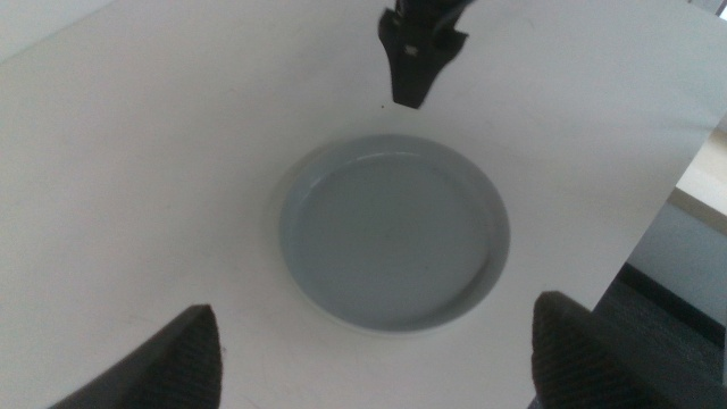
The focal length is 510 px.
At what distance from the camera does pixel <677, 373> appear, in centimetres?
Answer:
8.1 cm
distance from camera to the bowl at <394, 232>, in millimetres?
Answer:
439 mm
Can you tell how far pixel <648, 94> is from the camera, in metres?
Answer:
0.547 m
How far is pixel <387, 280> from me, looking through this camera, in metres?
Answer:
0.412 m
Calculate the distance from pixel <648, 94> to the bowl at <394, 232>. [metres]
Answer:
0.327 m
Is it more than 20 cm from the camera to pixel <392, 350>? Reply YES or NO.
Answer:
YES
